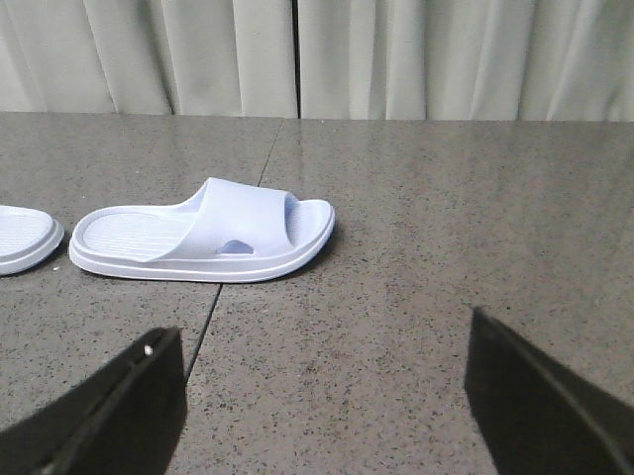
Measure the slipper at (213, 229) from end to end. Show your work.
Actual size ≈ 22.9 cm
Edges: (77, 224), (329, 235)
Size in the image = sqrt((329 - 77)^2 + (235 - 224)^2) = 252 px
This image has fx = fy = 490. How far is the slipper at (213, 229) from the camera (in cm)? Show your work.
Depth = focal length * actual size / size in the image = 490 * 22.9 / 252 = 44.5 cm
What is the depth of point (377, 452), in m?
0.292
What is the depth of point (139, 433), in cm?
9.1
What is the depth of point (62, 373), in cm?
34.4
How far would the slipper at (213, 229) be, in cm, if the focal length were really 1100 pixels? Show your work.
Depth = focal length * actual size / size in the image = 1100 * 22.9 / 252 = 100.0 cm
